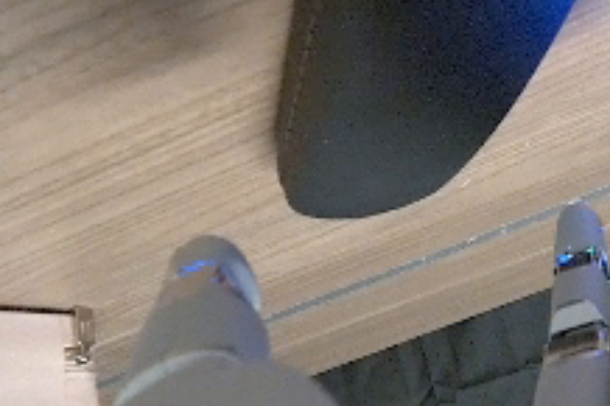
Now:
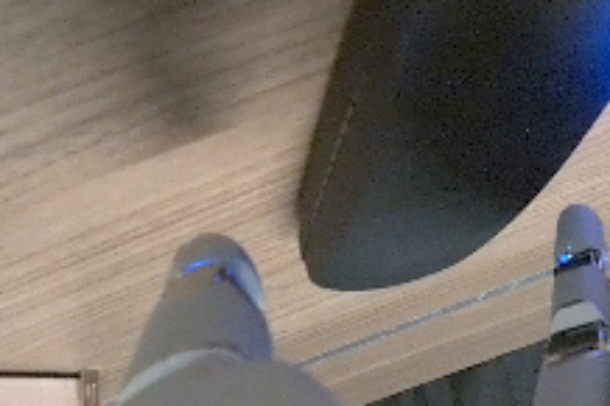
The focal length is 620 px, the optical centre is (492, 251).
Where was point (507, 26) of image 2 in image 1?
out of view
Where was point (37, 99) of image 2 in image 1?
[6, 8]
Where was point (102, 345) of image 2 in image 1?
[93, 281]
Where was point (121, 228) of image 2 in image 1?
[102, 152]
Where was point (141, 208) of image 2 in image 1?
[119, 131]
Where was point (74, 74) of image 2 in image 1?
out of view
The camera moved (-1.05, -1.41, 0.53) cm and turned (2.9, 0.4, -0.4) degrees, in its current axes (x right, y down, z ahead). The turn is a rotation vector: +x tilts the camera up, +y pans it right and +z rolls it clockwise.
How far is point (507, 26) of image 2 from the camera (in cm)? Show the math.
Match in image 1: out of view, so can't triangulate
Estimated depth ≈ 13.0 cm
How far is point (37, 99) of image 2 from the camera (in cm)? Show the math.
Match in image 1: (6, 8)
Lens distortion: small, but non-square pixels can throw off triangulation
Estimated depth ≈ 14.3 cm
